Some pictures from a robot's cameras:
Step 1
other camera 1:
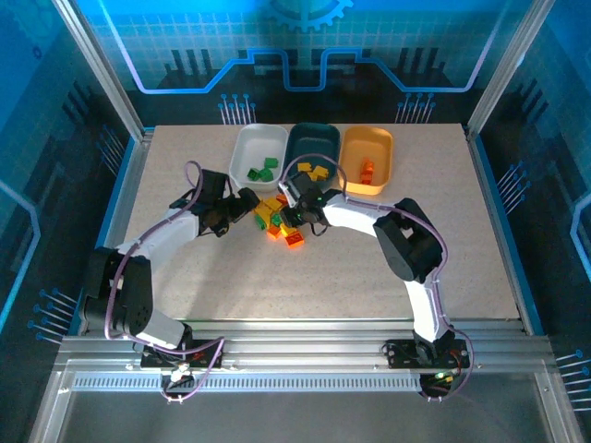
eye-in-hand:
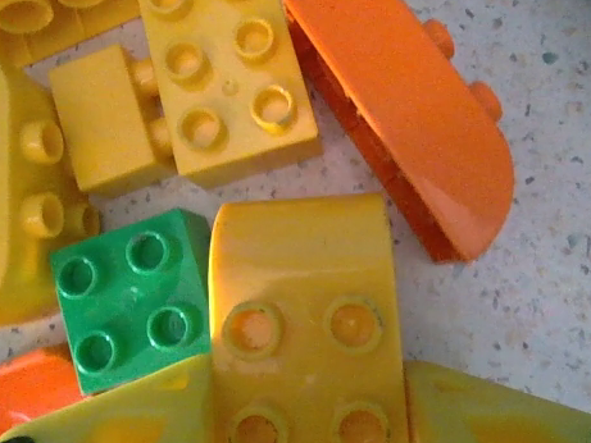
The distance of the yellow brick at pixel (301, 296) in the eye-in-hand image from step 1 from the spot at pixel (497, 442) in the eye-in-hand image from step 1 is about 3.6 centimetres.
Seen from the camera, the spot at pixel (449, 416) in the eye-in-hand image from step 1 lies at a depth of 6.9 centimetres.
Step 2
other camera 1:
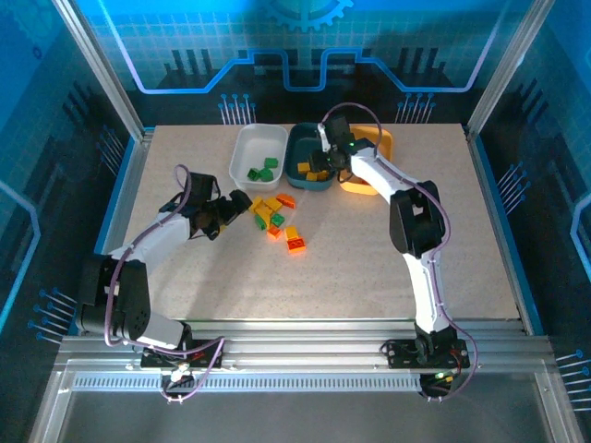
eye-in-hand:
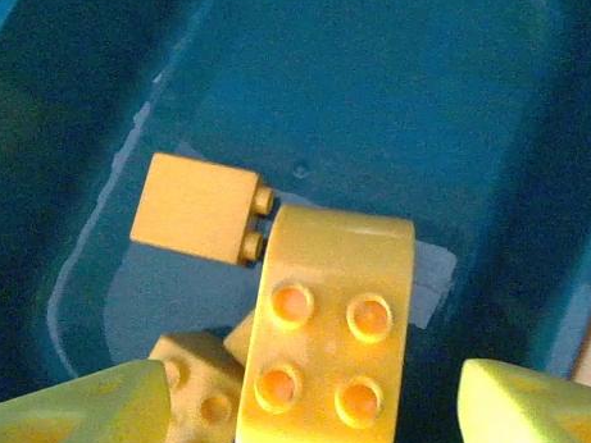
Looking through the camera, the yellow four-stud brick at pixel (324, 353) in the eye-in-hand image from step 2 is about 10.6 centimetres away.
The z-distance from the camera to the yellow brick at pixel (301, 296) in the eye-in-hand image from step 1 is 8.2 centimetres.
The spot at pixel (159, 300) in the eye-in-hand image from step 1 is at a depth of 10.5 centimetres.
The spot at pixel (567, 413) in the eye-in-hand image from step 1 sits 6.9 centimetres from the camera.
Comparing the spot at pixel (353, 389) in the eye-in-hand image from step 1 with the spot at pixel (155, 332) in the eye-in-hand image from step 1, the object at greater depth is the spot at pixel (155, 332) in the eye-in-hand image from step 1.
